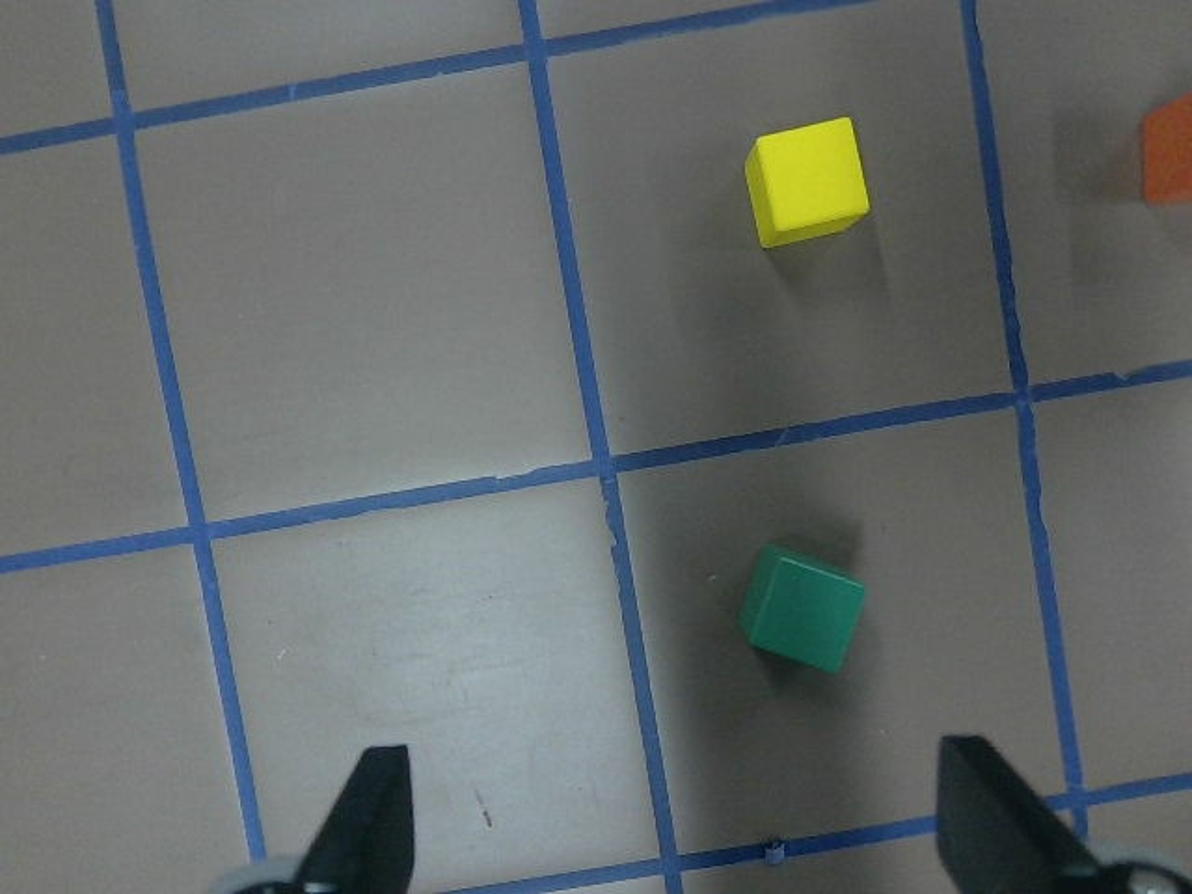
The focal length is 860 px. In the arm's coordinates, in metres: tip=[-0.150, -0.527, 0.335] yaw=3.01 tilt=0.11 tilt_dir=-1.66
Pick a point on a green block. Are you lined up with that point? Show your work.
Green block: pixel (801, 613)
Spot straight below the gripper: (631, 549)
Error right in the picture ≈ 0.087 m
Error up in the picture ≈ -0.029 m
Picture right, in the arm's axes = (cos(yaw), sin(yaw)) = (cos(3.01), sin(3.01)) = (-0.991, 0.131)
Picture up, in the arm's axes = (-sin(yaw), cos(yaw)) = (-0.131, -0.991)
Move = error right * picture right + error up * picture up = 0.087 * (-0.991, 0.131) + (-0.029) * (-0.131, -0.991) = (-0.082, 0.040) m
Goal = tip + move = (-0.150, -0.527) + (-0.082, 0.040) = (-0.232, -0.487) m
Length of the move = sqrt((-0.082)^2 + 0.040^2) = 0.091 m
Lined up (within 0.02 m)? 0.091 >= 0.02, so no
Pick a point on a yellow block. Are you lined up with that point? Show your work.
Yellow block: pixel (805, 176)
Spot straight below the gripper: (631, 549)
Error right in the picture ≈ 0.091 m
Error up in the picture ≈ 0.195 m
Picture right, in the arm's axes = (cos(yaw), sin(yaw)) = (cos(3.01), sin(3.01)) = (-0.991, 0.131)
Picture up, in the arm's axes = (-sin(yaw), cos(yaw)) = (-0.131, -0.991)
Move = error right * picture right + error up * picture up = 0.091 * (-0.991, 0.131) + 0.195 * (-0.131, -0.991) = (-0.116, -0.181) m
Goal = tip + move = (-0.150, -0.527) + (-0.116, -0.181) = (-0.266, -0.708) m
Length of the move = sqrt((-0.116)^2 + (-0.181)^2) = 0.215 m
Lined up (within 0.02 m)? 0.215 >= 0.02, so no
